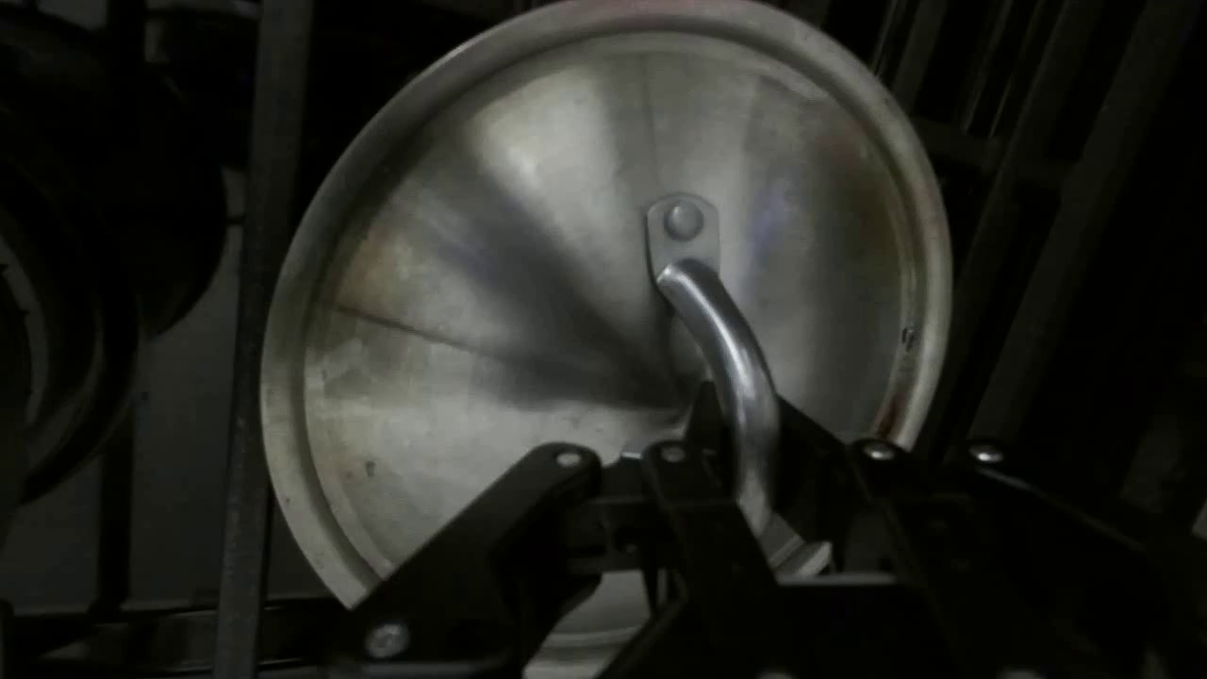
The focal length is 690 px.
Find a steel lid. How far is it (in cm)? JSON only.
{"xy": [475, 340], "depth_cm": 16.3}
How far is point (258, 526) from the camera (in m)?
0.162
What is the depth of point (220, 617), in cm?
16.7
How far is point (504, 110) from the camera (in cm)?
15.4
